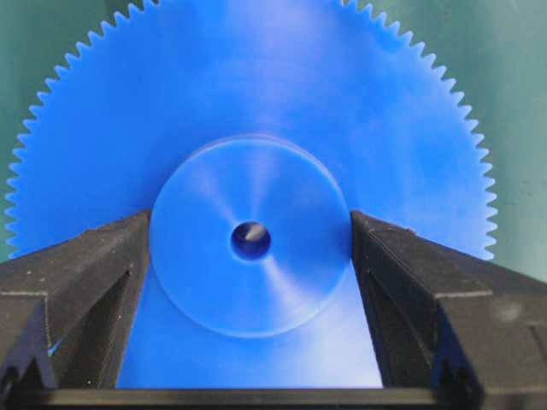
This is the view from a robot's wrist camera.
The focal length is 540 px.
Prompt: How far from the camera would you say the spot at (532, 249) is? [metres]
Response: 0.228

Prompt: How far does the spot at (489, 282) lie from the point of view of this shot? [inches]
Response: 4.0

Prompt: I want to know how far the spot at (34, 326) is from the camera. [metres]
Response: 0.091

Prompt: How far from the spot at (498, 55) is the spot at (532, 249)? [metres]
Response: 0.082

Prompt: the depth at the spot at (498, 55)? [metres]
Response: 0.217

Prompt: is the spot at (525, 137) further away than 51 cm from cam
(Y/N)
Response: N

